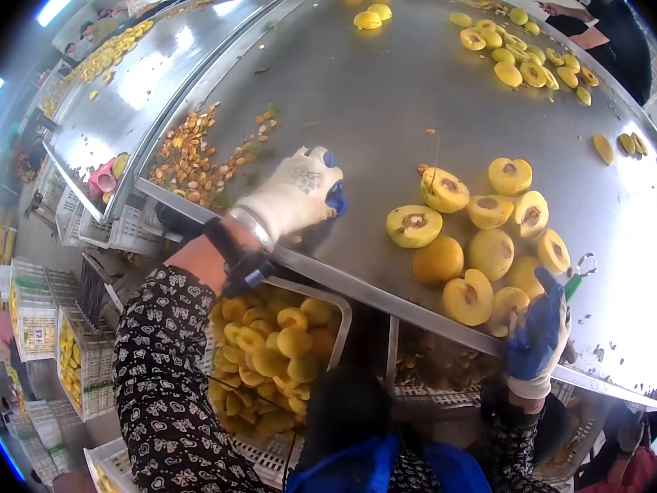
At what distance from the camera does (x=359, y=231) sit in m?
0.376

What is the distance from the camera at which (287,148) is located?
400 millimetres

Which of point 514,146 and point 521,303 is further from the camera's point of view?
point 514,146

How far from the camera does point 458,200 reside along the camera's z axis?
29.2cm

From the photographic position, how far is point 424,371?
1.812 feet

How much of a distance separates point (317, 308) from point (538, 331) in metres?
0.415

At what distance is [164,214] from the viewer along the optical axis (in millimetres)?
570

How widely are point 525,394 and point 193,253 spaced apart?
0.410 m

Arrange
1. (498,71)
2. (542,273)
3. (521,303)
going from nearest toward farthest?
(542,273) → (521,303) → (498,71)

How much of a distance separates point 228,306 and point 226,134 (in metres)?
0.382

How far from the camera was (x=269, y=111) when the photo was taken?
1.377 ft

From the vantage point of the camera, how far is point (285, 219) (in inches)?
10.51

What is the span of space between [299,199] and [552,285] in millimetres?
307

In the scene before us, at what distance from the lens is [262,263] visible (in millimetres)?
285

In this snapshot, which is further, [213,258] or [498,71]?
[498,71]

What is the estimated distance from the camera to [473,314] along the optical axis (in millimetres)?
265

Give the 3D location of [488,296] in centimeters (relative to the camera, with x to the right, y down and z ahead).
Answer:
(20.0, 6.1, 26.7)

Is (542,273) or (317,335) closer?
(542,273)

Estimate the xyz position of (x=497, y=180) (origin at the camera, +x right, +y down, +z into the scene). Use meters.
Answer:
(0.243, -0.099, 0.296)

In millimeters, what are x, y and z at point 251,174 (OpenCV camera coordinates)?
(-129, -121, 399)

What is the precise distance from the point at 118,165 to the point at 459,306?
0.707 metres

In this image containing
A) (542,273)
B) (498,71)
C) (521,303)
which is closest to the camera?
(542,273)

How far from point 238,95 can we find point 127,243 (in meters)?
0.649
